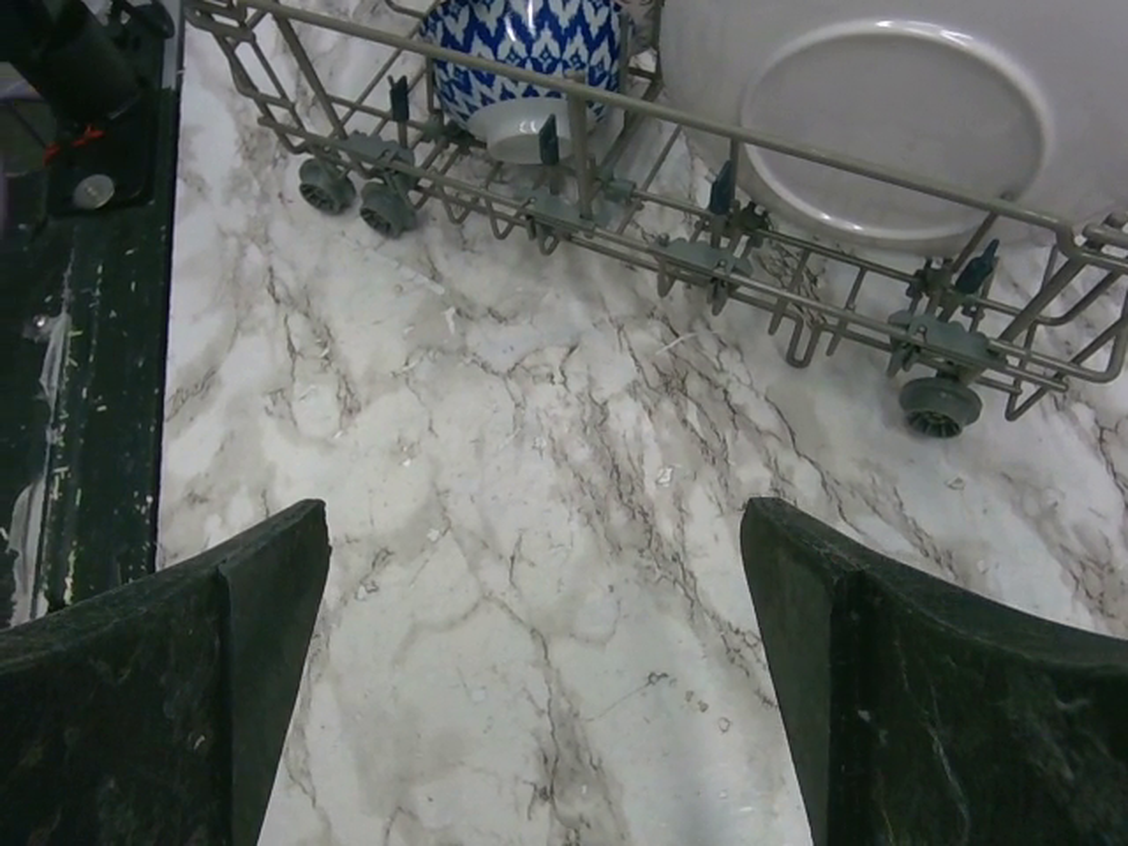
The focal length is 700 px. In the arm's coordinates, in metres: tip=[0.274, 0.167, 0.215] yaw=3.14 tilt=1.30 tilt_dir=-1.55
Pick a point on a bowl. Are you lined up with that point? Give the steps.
Bowl: at (547, 36)
Going straight down, the gripper lands at: (581, 634)
Gap right in the picture: about -0.004 m
Gap up in the picture: about 0.253 m
Picture right, in the arm's axes = (cos(yaw), sin(yaw)) = (cos(3.14), sin(3.14)) = (-1.000, 0.002)
Picture up, in the arm's axes = (-sin(yaw), cos(yaw)) = (-0.002, -1.000)
Move = gap right * picture right + gap up * picture up = -0.004 * (-1.000, 0.002) + 0.253 * (-0.002, -1.000) = (0.003, -0.253) m
New position = tip + move = (0.274, 0.167) + (0.003, -0.253) = (0.277, -0.086) m
Distance to move = sqrt(0.003^2 + (-0.253)^2) = 0.253 m
Lined up (within 0.02 m)? 0.253 >= 0.02, so no
